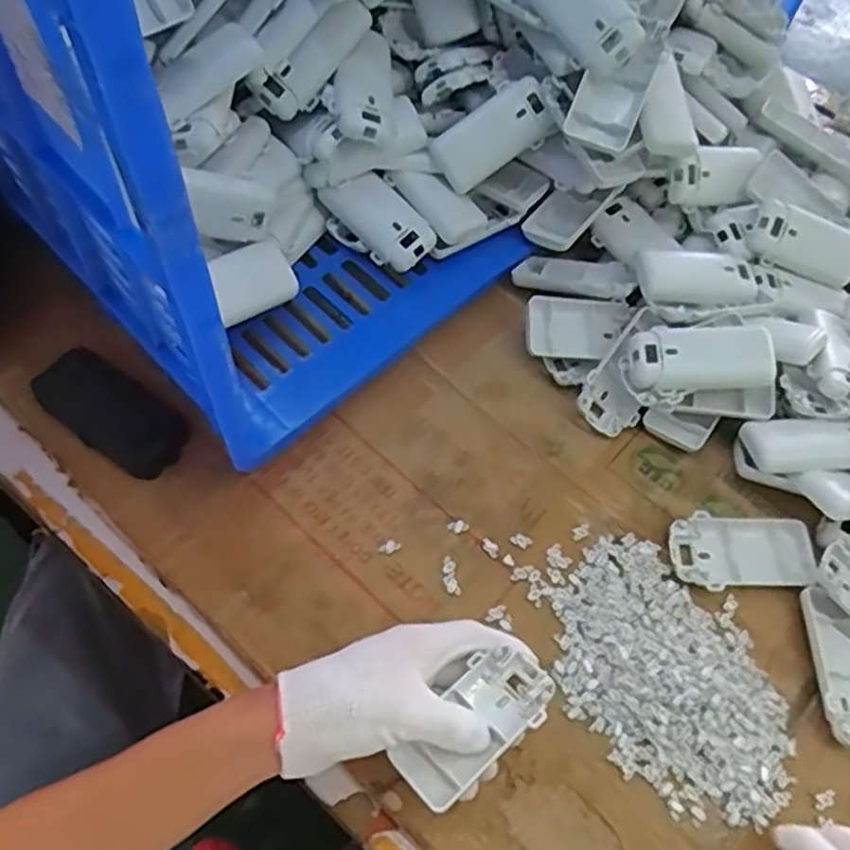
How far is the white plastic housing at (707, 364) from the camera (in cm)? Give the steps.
Opposite edges: (621, 365), (776, 363)
Real span ≈ 10.8 cm
Span in the image = sqrt((776 - 621)^2 + (365 - 363)^2) = 155 px
Focal length ≈ 730 px
Depth = focal length * real span / span in the image = 730 * 10.8 / 155 = 50.9 cm
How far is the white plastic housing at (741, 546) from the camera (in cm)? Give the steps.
Opposite edges: (668, 551), (813, 551)
Real span ≈ 9.8 cm
Span in the image = 813 - 668 = 145 px
Depth = focal length * real span / span in the image = 730 * 9.8 / 145 = 49.3 cm
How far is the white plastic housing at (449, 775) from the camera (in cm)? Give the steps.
Opposite edges: (406, 783), (535, 661)
Real span ≈ 9.8 cm
Span in the image = sqrt((535 - 406)^2 + (783 - 661)^2) = 178 px
Depth = focal length * real span / span in the image = 730 * 9.8 / 178 = 40.2 cm
